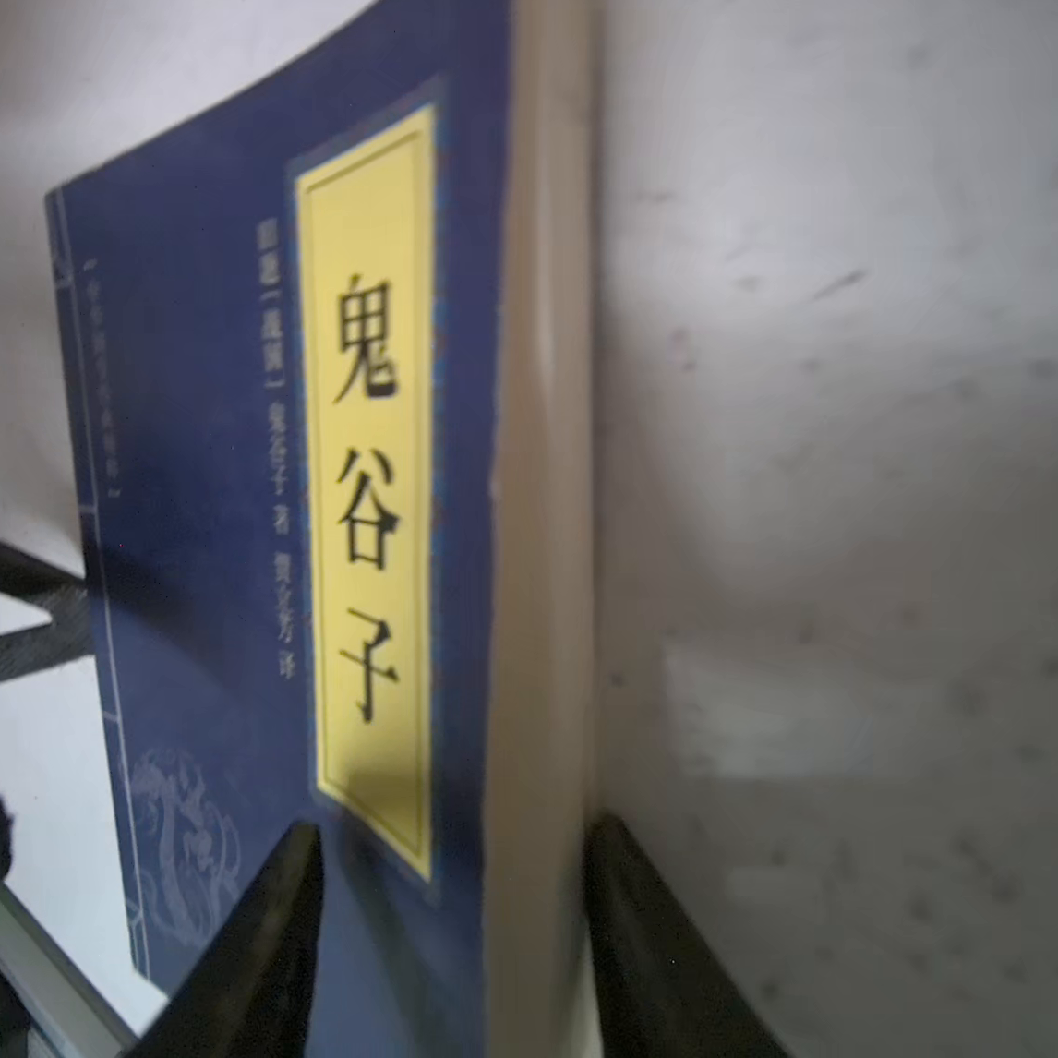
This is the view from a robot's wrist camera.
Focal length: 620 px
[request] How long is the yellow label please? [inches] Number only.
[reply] 4
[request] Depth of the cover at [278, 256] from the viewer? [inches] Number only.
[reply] 4
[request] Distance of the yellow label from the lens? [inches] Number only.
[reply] 3
